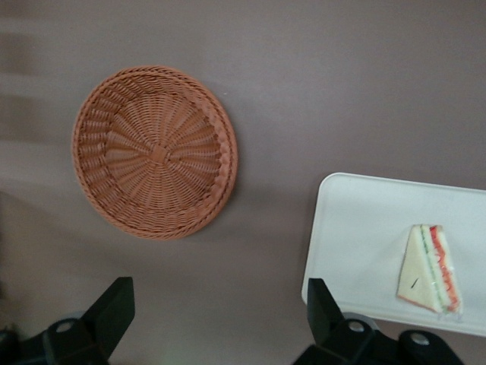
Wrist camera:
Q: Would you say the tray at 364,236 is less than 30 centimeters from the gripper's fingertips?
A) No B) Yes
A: A)
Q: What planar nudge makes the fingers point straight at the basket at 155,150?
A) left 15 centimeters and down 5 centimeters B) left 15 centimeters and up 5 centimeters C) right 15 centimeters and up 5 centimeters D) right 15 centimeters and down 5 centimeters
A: B)
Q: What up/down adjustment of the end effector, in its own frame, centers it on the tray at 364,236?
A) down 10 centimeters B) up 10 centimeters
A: A)
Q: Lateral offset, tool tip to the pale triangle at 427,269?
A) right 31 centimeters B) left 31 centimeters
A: A)
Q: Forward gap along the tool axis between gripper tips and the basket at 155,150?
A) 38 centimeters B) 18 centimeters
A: A)
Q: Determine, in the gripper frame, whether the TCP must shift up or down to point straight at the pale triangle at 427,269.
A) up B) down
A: B)
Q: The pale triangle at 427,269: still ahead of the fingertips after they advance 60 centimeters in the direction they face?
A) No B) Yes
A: A)
